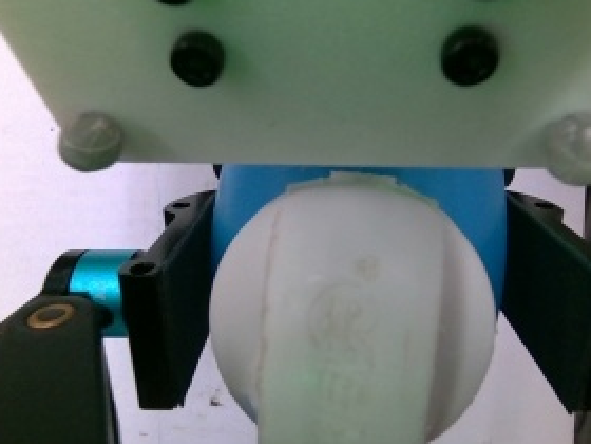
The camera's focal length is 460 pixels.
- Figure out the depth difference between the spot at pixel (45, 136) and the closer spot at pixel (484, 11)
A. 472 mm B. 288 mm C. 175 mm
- B
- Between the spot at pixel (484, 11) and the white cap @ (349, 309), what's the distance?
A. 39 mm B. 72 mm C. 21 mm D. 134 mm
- A
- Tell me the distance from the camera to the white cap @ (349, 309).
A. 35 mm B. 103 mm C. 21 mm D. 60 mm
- D
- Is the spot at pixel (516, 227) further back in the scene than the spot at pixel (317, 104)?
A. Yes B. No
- A
